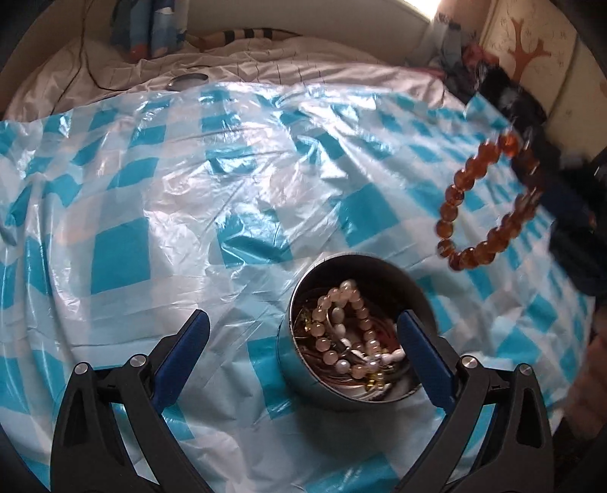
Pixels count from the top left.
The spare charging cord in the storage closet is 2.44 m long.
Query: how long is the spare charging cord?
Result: The spare charging cord is 2.44 m long.
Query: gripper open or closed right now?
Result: The gripper is open.
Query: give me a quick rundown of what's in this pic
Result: A gripper is over a blue-and-white checked plastic sheet on what looks like a bed, with a round container of beaded jewelry between its jaws and an amber-colored beaded loop held up at the right.
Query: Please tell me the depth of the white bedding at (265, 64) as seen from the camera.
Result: 48.4 cm
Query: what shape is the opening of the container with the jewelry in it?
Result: It's round.
